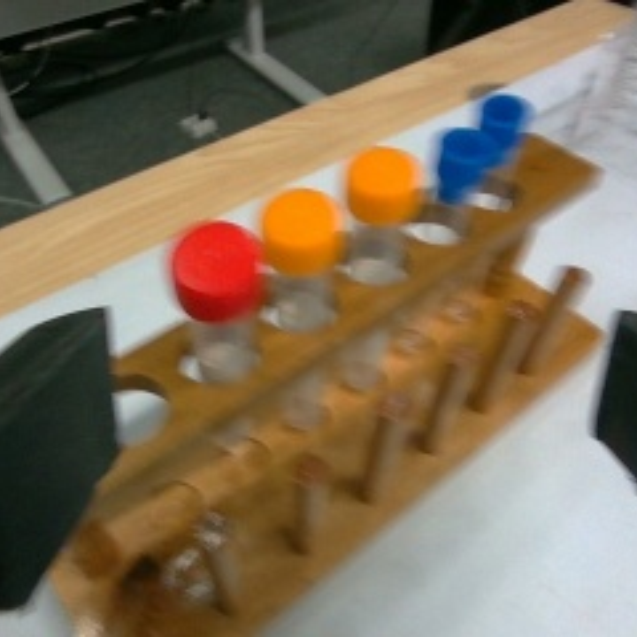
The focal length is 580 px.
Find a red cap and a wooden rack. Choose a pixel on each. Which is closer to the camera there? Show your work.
Red cap: pixel (213, 258), depth ≈ 12.5 cm
Wooden rack: pixel (303, 489), depth ≈ 16.0 cm
Comparison: 12.5 < 16.0
Closer: red cap
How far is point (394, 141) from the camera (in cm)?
39.0
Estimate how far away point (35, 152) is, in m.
1.427
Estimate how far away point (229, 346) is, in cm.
14.3
